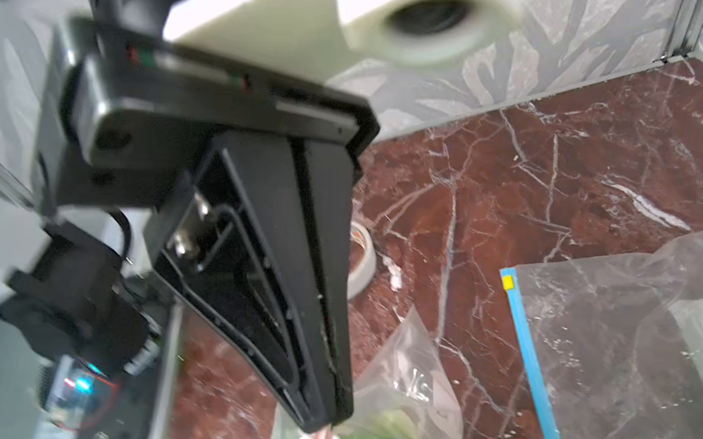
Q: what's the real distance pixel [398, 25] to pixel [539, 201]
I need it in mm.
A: 423
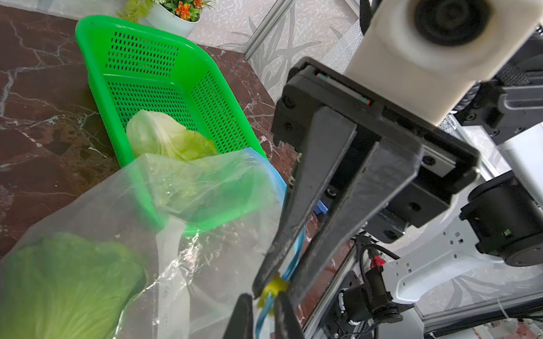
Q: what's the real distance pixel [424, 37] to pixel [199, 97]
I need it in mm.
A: 561
